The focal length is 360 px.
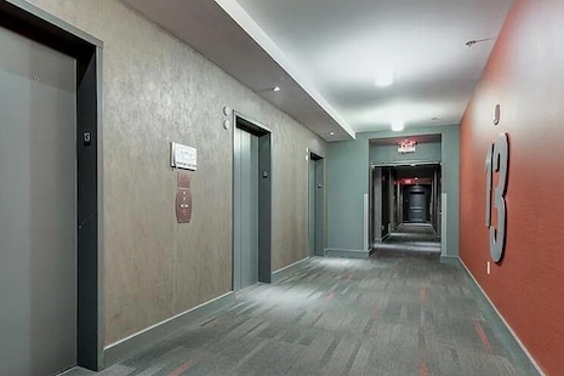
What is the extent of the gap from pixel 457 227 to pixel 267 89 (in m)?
5.74

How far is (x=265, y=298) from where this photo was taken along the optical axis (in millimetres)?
4919

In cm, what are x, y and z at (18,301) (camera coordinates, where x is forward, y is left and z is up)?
(222, 178, -76)

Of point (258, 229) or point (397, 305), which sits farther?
point (258, 229)

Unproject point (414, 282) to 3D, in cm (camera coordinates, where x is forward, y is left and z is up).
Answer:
(624, -222, -161)

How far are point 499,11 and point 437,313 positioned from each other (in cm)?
328

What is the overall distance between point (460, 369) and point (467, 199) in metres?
4.70

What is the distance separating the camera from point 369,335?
140 inches

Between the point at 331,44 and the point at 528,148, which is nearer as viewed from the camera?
the point at 528,148

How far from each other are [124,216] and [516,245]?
3.38 m

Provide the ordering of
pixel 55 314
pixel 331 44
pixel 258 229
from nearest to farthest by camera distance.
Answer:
pixel 55 314
pixel 331 44
pixel 258 229

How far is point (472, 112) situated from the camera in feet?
21.3

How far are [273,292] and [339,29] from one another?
11.8 ft

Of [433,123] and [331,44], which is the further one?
[433,123]

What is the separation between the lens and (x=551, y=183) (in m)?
2.44

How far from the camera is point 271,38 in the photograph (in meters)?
4.21

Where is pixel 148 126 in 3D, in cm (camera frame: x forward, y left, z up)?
(321, 123, 56)

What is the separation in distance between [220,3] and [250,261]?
384 cm

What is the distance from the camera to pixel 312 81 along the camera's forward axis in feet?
18.9

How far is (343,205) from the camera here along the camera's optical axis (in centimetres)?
944

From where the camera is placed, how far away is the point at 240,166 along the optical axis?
5.51 m

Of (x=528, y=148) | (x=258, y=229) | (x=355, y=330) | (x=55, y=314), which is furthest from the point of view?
(x=258, y=229)

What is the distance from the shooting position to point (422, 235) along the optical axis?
1563 centimetres
